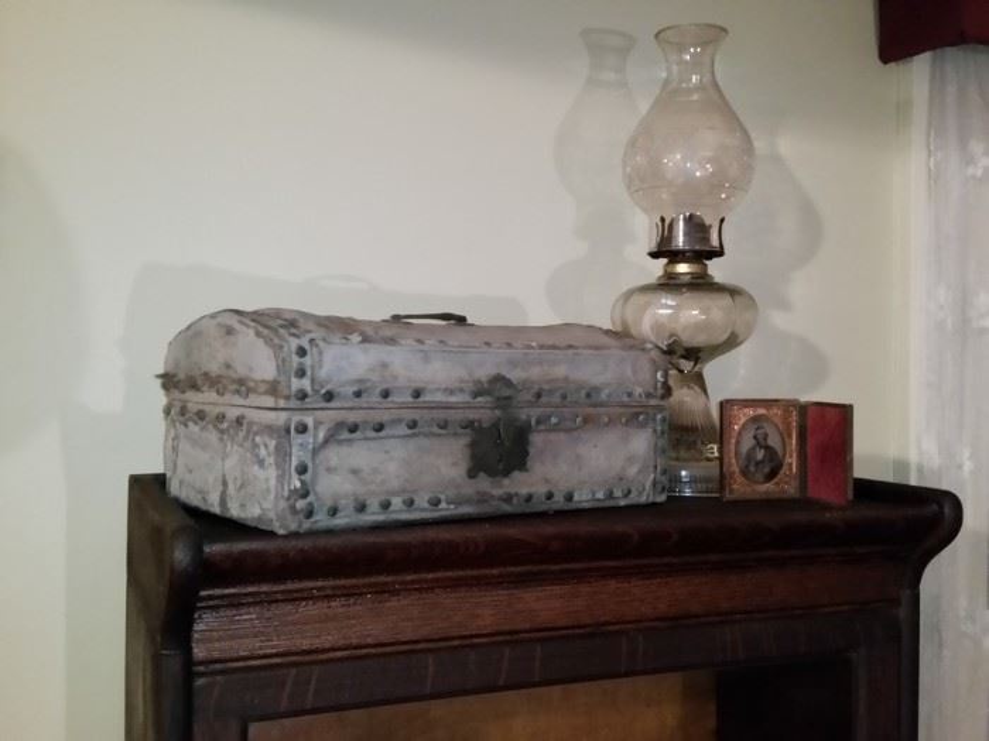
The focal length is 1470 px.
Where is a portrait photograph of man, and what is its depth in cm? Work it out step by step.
Pixel: (760, 450)
Edge pixels: (760, 415), (760, 483)
Size in pixels = 483 - 415 = 68 px
Physical size: about 6.7 cm
Distance from the camera = focal length * physical size / size in pixels = 1470 * 6.7 / 68 = 144.8 cm
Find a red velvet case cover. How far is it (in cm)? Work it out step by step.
Pixel: (827, 450)
Edge pixels: (824, 402), (830, 503)
Size in pixels = sqrt((830 - 824)^2 + (503 - 402)^2) = 101 px
Physical size: about 9.9 cm
Distance from the camera = focal length * physical size / size in pixels = 1470 * 9.9 / 101 = 144.1 cm
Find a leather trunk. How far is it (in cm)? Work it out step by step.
Pixel: (407, 419)
Edge pixels: (166, 415), (666, 424)
Size in pixels = sqrt((666 - 166)^2 + (424 - 415)^2) = 500 px
Physical size: about 43.6 cm
Distance from the camera = focal length * physical size / size in pixels = 1470 * 43.6 / 500 = 128.2 cm
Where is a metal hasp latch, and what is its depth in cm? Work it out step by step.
Pixel: (500, 434)
Edge pixels: (496, 477), (502, 374)
Size in pixels = sqrt((502 - 496)^2 + (477 - 374)^2) = 103 px
Physical size: about 9.1 cm
Distance from the camera = focal length * physical size / size in pixels = 1470 * 9.1 / 103 = 129.9 cm
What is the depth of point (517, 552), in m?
1.265
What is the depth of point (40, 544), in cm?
151.5
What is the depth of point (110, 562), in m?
1.538
